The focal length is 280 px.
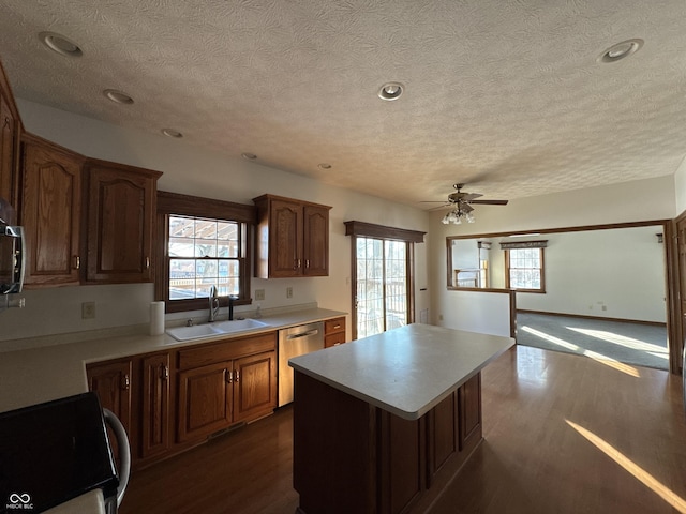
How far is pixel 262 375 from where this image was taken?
2.60 metres

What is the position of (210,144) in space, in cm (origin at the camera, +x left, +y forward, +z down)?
(128, 271, -109)

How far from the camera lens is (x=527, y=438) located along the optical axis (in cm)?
239

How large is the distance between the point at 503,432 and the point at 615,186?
3.90 metres

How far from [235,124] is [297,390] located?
2101 mm

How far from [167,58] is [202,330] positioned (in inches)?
83.9

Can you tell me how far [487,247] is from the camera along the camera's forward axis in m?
8.84

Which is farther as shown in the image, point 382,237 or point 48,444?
point 382,237

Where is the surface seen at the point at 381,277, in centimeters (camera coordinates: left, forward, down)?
(-66, 484, 36)

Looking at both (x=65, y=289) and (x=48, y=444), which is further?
(x=65, y=289)

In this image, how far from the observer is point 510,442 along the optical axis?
233cm

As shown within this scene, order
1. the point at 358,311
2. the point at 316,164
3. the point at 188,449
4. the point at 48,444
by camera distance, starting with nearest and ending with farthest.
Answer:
the point at 48,444, the point at 188,449, the point at 316,164, the point at 358,311

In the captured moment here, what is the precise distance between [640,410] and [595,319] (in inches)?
227

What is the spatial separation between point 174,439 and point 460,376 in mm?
2159

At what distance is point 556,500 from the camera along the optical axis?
1768 mm

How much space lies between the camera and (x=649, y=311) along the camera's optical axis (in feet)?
21.8

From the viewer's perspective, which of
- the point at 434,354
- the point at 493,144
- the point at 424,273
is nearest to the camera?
the point at 434,354

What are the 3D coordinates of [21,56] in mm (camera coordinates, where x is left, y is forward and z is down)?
(1787, 1559, -1119)

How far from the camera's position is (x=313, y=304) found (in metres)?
3.73

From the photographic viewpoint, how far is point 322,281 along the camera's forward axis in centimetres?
387

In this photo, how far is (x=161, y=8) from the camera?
126 centimetres

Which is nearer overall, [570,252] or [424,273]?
[424,273]

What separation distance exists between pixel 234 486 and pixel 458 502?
4.83ft
